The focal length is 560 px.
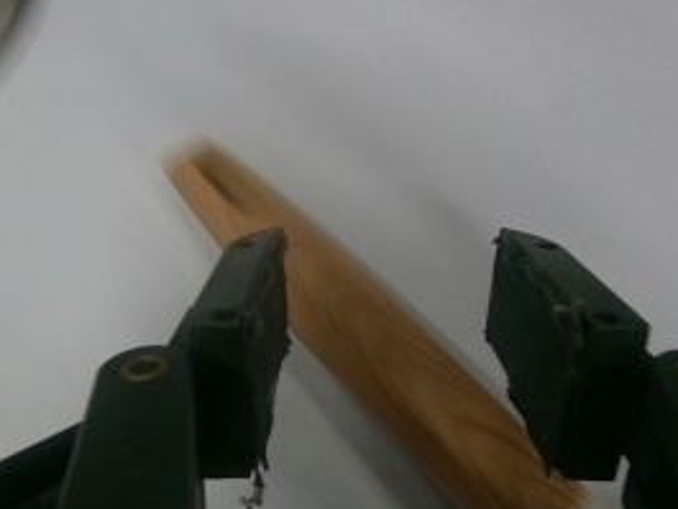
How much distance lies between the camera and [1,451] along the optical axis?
126 millimetres

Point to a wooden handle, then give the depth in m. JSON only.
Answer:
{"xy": [369, 328], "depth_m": 0.129}

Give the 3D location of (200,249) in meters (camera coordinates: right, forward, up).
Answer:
(-0.036, 0.145, 0.001)

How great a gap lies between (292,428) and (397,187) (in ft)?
0.226

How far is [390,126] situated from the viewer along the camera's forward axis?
6.31 inches

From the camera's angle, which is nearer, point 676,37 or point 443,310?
point 443,310

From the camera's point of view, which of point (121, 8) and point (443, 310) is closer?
point (443, 310)

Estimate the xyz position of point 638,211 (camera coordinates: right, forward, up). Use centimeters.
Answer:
(8.3, 15.5, 1.2)

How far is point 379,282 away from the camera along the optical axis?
0.474 ft

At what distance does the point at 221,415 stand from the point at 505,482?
0.051 meters

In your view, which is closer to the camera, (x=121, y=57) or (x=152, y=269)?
(x=152, y=269)

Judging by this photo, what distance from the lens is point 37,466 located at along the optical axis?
0.204ft

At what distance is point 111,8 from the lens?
17.0cm

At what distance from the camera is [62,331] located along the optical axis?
13.6cm

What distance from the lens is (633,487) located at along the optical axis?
0.237ft

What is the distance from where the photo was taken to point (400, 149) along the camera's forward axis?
0.158m

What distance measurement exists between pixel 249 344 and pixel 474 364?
81 mm

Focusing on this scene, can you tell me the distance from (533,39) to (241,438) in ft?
0.504
